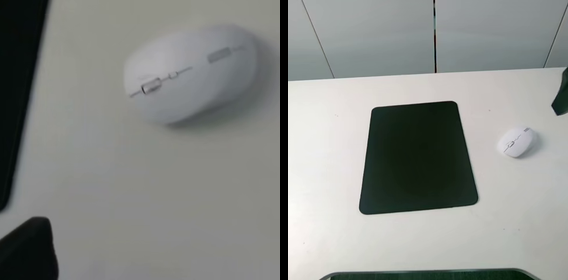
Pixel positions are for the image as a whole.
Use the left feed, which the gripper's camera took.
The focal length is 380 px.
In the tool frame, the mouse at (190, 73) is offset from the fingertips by 0 centimetres left, 1 centimetre up and 17 centimetres forward.
